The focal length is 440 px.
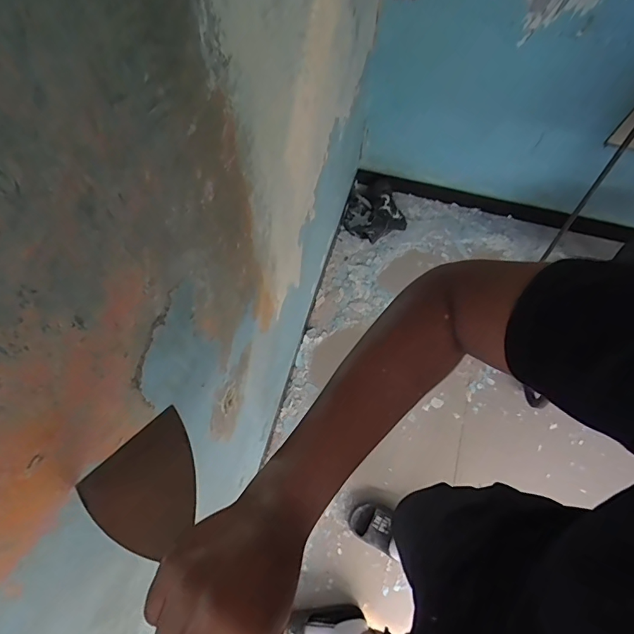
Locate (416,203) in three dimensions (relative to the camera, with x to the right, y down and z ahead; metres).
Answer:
(0.395, -0.453, 1.749)

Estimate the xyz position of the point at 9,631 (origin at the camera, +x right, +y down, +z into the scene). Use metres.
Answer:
(-0.229, 0.234, 0.326)

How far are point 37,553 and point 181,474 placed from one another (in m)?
0.126

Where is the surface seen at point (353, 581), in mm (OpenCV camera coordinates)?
(107, 780, 1291)

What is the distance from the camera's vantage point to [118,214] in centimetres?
32.2

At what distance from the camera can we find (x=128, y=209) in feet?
1.088

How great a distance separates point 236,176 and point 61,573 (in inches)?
17.17

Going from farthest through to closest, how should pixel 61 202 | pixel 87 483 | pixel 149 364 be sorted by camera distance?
pixel 149 364 > pixel 87 483 > pixel 61 202

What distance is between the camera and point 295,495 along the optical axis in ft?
1.055

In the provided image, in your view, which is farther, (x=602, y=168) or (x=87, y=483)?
(x=602, y=168)

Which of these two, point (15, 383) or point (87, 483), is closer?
point (15, 383)

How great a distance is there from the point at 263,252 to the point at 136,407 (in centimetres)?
37.4

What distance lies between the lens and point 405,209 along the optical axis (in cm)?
172.3

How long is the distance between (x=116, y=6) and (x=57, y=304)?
18.6 cm

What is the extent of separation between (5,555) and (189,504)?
123 mm

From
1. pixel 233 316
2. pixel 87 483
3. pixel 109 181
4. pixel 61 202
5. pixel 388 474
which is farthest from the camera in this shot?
pixel 388 474

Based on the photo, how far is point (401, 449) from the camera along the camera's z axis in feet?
4.753

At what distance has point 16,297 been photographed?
0.250 metres

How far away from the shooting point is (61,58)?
0.233 metres

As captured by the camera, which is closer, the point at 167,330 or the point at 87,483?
the point at 87,483

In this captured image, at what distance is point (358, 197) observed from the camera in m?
1.705

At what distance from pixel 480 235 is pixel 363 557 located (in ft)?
4.049

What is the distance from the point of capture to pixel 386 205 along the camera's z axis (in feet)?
5.526
